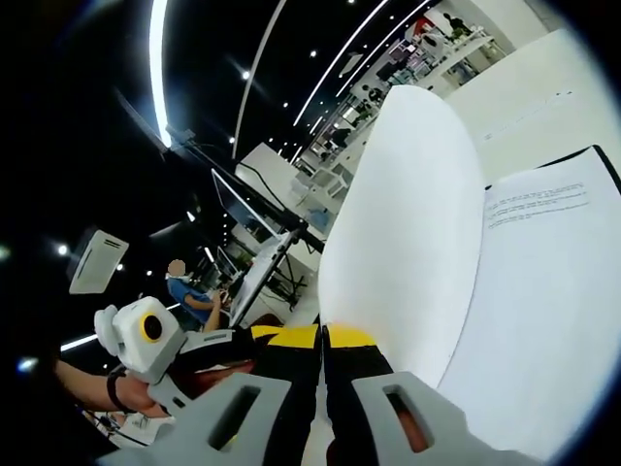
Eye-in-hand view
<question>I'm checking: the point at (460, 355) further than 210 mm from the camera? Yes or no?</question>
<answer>No</answer>
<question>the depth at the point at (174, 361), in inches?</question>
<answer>Along the camera's viewing axis, the point at (174, 361) is 5.4 in out.</answer>
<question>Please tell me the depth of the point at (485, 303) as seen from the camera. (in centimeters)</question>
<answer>The point at (485, 303) lies at roughly 12.2 cm from the camera.</answer>
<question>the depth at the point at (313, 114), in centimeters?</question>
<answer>The distance between the lens and the point at (313, 114) is 504.1 cm.</answer>
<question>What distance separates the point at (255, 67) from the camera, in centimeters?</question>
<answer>The point at (255, 67) lies at roughly 206.7 cm from the camera.</answer>
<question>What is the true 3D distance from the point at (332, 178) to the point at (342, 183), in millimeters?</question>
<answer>The 3D distance between the point at (332, 178) and the point at (342, 183) comes to 188 mm.</answer>
